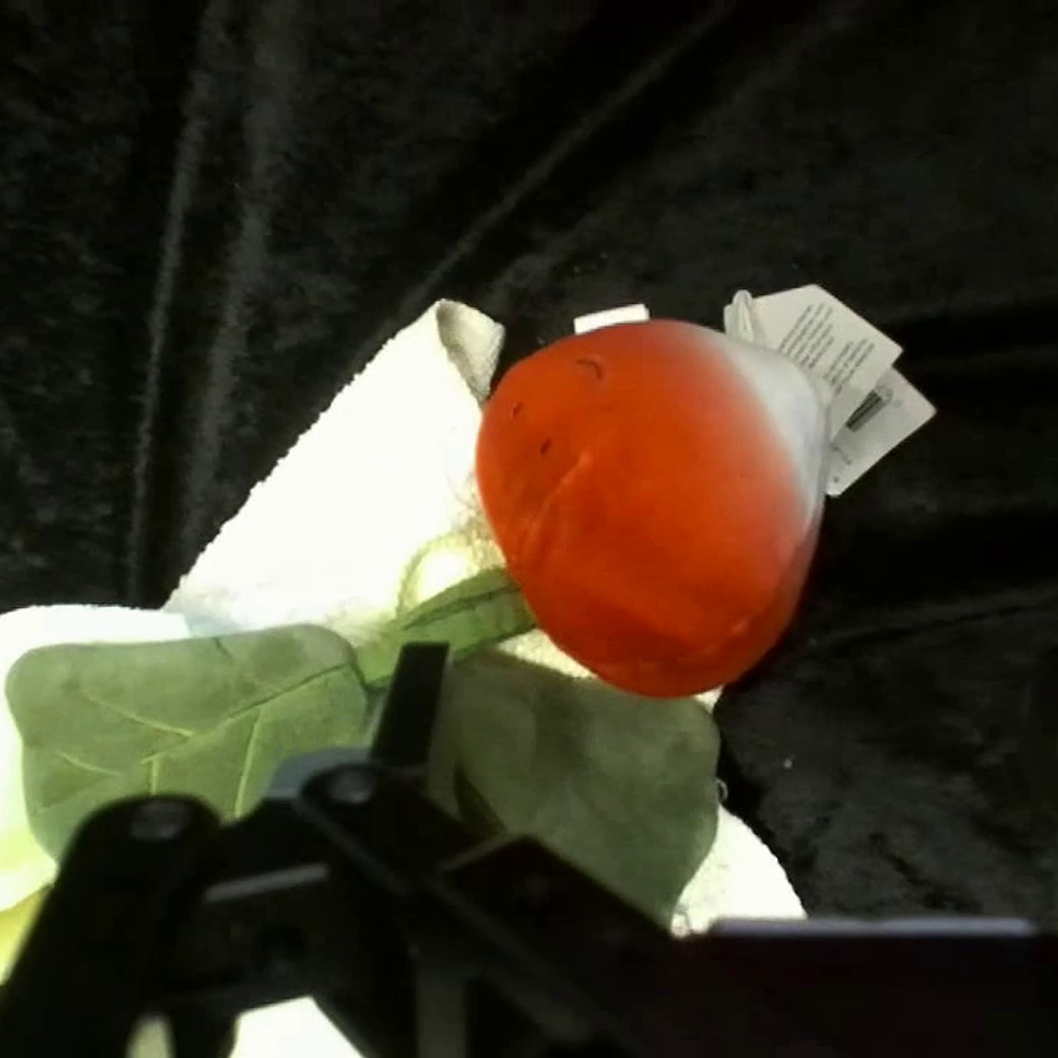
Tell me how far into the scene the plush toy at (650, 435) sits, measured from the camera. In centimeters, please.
19.9 cm.
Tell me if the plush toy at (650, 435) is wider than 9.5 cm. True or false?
False.
